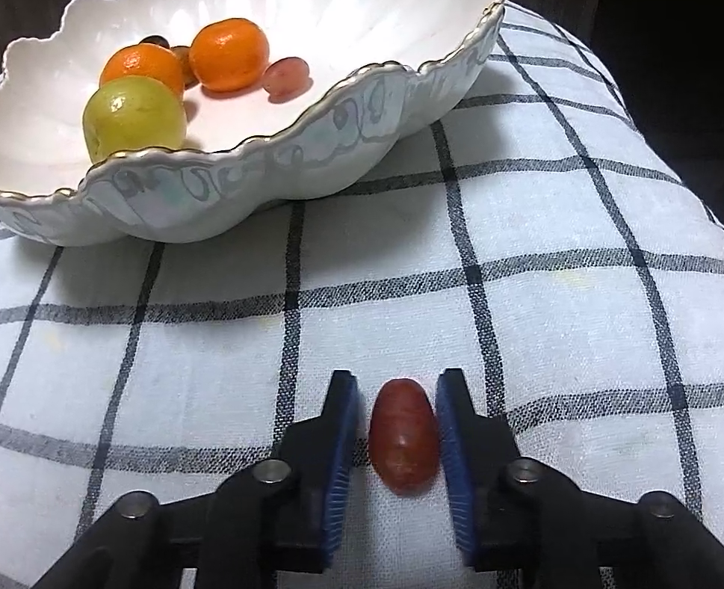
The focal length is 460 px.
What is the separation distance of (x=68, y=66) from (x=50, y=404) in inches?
8.62

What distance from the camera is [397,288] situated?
5.99 inches

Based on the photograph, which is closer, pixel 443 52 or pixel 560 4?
pixel 443 52

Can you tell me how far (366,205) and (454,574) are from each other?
132 millimetres

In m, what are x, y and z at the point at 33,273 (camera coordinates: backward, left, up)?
(-0.172, 0.151, 0.006)

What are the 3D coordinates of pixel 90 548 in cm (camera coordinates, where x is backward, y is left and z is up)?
(-5.9, 4.6, -4.3)

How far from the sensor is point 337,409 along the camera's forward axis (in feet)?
0.346

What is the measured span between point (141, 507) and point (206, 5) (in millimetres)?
320

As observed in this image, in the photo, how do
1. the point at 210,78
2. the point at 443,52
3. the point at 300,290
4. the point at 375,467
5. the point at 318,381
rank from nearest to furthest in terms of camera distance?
1. the point at 375,467
2. the point at 318,381
3. the point at 300,290
4. the point at 443,52
5. the point at 210,78

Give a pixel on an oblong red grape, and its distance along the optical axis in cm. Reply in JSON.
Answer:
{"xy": [403, 446], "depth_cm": 10.9}

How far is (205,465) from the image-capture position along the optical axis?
12.2cm

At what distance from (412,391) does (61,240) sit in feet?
0.411

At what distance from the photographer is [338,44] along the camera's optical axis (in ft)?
0.830

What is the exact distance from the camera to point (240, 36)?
207 millimetres

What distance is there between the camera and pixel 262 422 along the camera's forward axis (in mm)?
129

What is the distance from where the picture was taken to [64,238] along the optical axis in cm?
13.3

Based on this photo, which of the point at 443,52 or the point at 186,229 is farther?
the point at 443,52

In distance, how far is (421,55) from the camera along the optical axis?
21.3 centimetres
